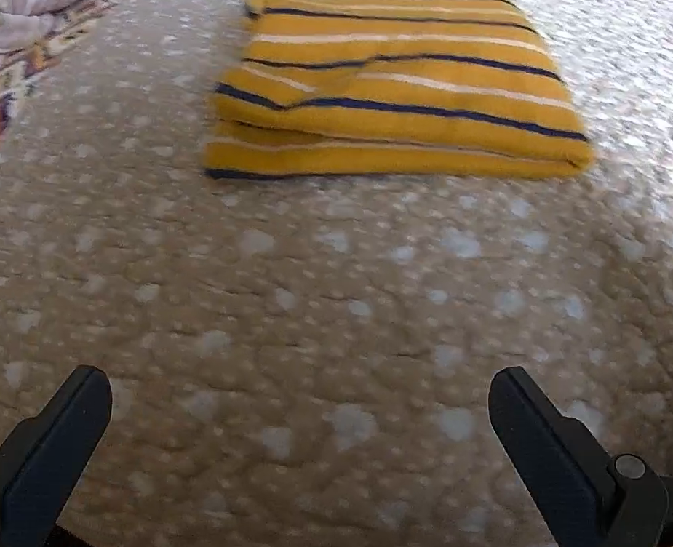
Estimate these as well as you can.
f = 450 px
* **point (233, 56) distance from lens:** 343 mm
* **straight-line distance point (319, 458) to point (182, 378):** 62 mm
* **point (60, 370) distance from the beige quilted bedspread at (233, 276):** 93 mm
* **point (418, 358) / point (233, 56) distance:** 299 mm
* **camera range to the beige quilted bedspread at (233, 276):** 203 mm
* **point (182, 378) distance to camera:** 169 mm
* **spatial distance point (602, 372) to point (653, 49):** 392 mm
